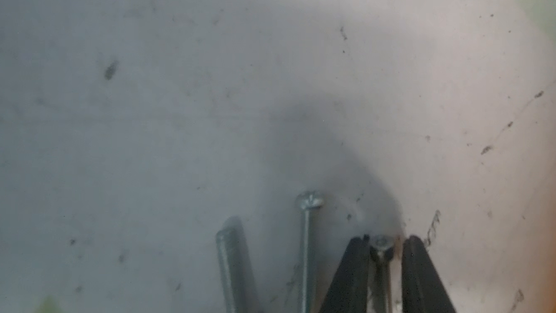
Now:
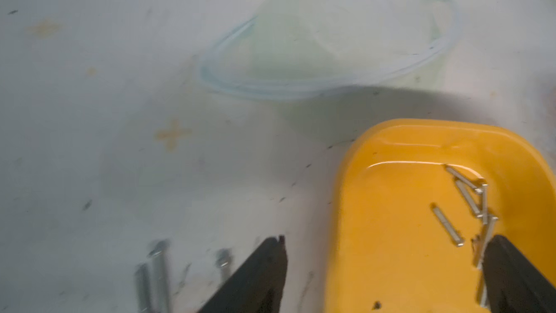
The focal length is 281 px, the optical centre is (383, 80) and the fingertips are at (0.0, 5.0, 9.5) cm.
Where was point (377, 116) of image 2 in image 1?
out of view
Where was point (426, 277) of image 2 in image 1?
out of view
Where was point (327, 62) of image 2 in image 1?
out of view
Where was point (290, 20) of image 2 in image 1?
out of view
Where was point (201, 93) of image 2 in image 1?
out of view
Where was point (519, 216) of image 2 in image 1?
out of view
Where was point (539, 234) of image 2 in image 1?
out of view
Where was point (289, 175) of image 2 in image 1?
[503, 107]
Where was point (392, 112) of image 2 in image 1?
out of view
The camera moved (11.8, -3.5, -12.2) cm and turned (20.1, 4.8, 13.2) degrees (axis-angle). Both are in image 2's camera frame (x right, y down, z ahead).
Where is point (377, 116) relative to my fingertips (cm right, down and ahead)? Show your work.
In image 1: out of view, so can't triangulate
Estimated depth ≈ 25.9 cm
Right of the camera ≈ -0.6 cm
Down from the camera ≈ 3.1 cm
Offset = (right, down, depth) - fingertips = (-0.6, 3.1, 25.9) - (0.0, 5.0, 9.5) = (-0.6, -1.9, 16.4) cm
Between the fingers? no
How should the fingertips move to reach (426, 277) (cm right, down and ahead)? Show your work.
In image 1: out of view, so can't triangulate
Estimated depth ≈ 21.8 cm
Right of the camera ≈ 3.3 cm
Down from the camera ≈ 14.2 cm
Offset = (right, down, depth) - fingertips = (3.3, 14.2, 21.8) - (0.0, 5.0, 9.5) = (3.3, 9.2, 12.3) cm
Between the fingers? no
